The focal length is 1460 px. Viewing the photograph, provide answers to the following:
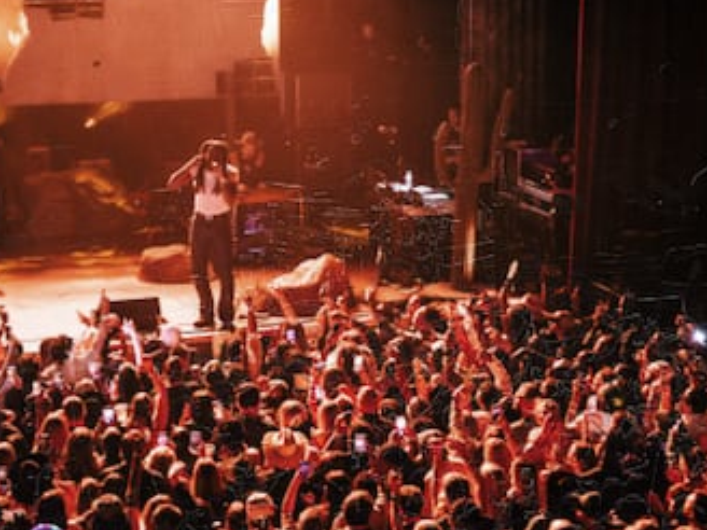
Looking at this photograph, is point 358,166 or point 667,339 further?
point 358,166

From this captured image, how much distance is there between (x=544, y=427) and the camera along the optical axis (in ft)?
28.0

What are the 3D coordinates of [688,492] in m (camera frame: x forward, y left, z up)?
(7.73, -1.73, -1.18)

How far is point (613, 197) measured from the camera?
51.3 feet

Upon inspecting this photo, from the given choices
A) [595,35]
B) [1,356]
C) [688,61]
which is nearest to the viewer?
[1,356]

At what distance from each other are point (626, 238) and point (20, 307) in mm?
6318

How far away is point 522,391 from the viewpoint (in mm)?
9278

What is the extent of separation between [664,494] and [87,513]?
3237mm

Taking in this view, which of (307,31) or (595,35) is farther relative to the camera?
(307,31)

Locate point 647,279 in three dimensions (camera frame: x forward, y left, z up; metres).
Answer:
(14.96, -2.97, -0.14)

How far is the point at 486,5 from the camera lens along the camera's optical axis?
19401 millimetres

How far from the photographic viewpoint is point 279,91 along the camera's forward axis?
19673 millimetres

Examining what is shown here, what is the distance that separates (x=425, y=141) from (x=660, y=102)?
4281 millimetres

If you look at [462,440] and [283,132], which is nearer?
[462,440]

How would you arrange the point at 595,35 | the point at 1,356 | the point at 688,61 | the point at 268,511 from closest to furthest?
1. the point at 268,511
2. the point at 1,356
3. the point at 595,35
4. the point at 688,61

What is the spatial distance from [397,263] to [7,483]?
27.8ft

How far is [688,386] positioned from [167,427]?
338cm

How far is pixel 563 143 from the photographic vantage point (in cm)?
1749

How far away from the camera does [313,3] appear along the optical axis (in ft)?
64.3

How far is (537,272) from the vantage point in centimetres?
1540

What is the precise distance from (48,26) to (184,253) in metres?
4.41

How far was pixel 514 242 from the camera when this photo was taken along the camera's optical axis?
16423mm

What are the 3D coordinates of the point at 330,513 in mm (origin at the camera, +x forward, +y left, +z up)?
(7736, 121, -1307)
